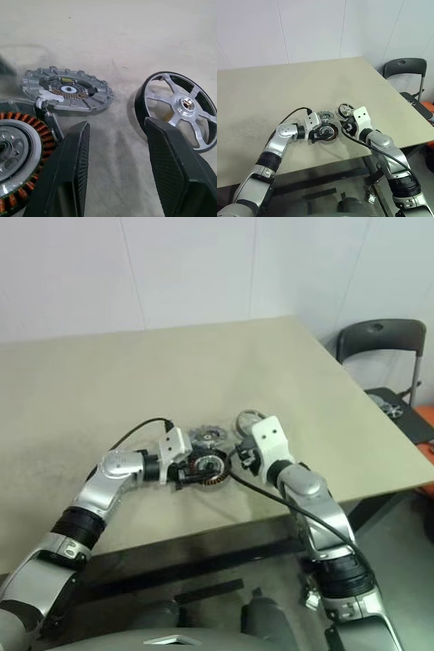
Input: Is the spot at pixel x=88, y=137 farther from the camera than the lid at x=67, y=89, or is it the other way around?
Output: the lid at x=67, y=89
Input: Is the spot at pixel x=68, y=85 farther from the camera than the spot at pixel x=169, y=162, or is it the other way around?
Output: the spot at pixel x=68, y=85
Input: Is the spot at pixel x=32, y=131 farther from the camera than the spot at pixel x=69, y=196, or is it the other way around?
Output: the spot at pixel x=32, y=131
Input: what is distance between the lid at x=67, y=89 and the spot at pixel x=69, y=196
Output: around 12.0 centimeters
